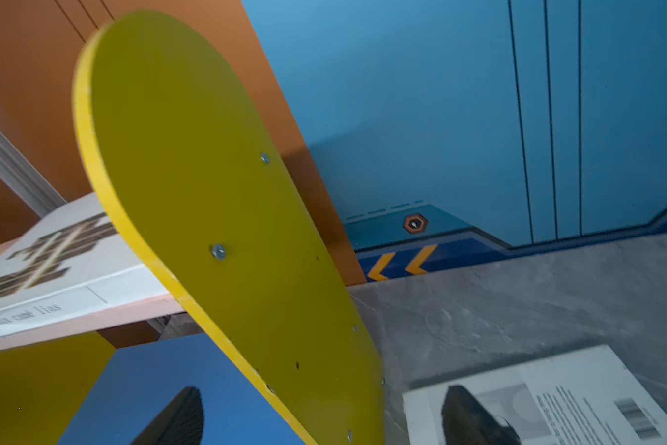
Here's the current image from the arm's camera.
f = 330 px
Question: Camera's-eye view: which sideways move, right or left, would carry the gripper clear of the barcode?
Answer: Left.

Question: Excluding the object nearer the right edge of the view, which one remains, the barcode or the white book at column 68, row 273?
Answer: The white book.

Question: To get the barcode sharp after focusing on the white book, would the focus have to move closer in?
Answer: No.

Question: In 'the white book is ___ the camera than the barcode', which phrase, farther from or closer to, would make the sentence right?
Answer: Closer to.

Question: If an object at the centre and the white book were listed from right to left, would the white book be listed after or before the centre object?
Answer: After.

